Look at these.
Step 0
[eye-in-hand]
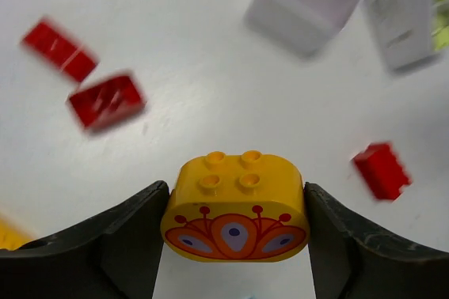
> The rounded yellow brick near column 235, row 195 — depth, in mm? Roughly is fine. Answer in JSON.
{"result_mm": 119}
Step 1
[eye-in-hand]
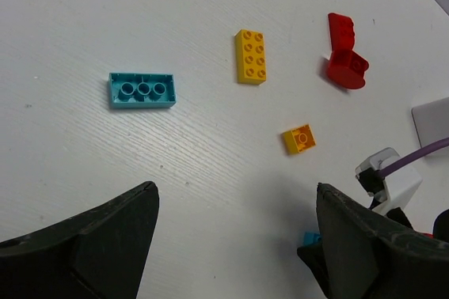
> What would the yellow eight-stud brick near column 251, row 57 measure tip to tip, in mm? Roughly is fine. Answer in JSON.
{"result_mm": 68}
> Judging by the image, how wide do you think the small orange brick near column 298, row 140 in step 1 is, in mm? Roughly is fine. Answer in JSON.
{"result_mm": 39}
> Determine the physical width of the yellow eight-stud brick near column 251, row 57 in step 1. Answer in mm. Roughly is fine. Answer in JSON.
{"result_mm": 37}
